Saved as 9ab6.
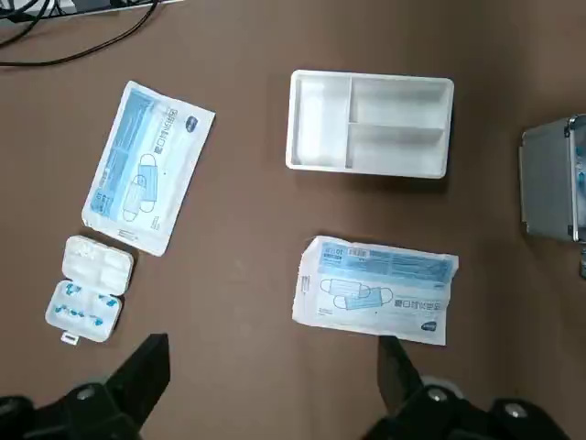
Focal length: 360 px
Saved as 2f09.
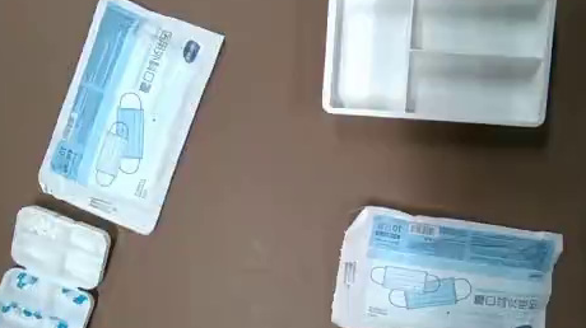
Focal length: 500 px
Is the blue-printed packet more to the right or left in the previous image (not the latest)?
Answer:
left
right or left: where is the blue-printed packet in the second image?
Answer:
left
